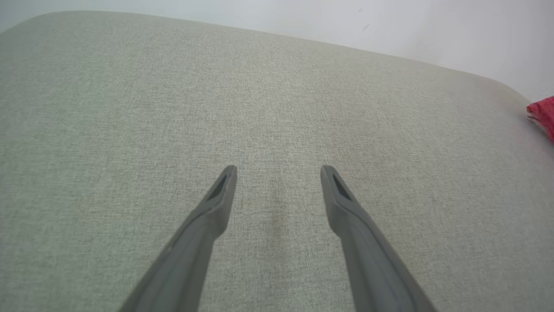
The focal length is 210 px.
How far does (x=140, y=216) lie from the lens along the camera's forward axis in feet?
0.43

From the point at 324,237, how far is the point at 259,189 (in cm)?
5.7

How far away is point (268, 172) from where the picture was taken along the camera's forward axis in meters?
0.17

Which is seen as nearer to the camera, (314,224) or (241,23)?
(314,224)

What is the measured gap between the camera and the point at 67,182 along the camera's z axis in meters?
0.14

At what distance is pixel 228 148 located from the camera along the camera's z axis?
17.2cm

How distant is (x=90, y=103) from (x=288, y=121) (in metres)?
0.17

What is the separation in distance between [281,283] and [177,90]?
186mm

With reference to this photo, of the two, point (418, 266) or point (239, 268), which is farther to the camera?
point (418, 266)

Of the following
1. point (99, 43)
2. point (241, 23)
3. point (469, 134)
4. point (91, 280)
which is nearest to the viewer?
point (91, 280)

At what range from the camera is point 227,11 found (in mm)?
468

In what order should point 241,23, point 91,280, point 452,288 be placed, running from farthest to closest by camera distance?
point 241,23 > point 452,288 > point 91,280

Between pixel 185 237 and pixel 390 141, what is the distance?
21.2 centimetres

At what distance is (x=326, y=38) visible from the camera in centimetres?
53.9

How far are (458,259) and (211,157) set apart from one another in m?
0.21

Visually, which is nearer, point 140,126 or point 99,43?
point 140,126

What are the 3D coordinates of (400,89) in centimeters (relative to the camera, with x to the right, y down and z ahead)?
(17.5, -8.7, 29.3)

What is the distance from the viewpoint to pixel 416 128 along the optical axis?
9.43 inches

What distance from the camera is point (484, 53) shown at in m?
0.61

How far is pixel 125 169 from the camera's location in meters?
0.15

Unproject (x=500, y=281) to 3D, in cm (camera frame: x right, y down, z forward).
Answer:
(18.6, 10.9, 16.1)

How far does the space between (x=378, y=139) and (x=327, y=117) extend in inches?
2.18

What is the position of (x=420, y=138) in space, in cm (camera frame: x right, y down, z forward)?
(15.9, -1.3, 22.9)
